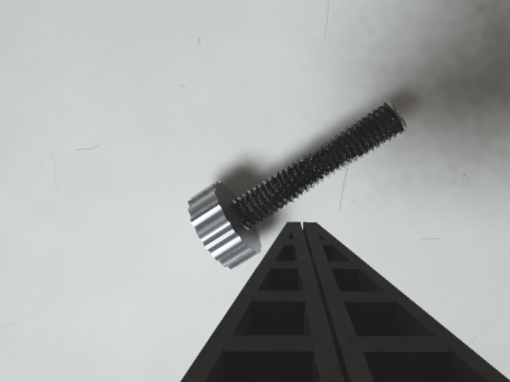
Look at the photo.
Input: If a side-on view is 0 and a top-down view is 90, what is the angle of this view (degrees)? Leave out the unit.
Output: 79
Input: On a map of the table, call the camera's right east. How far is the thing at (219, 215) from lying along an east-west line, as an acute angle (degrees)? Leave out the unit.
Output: 33
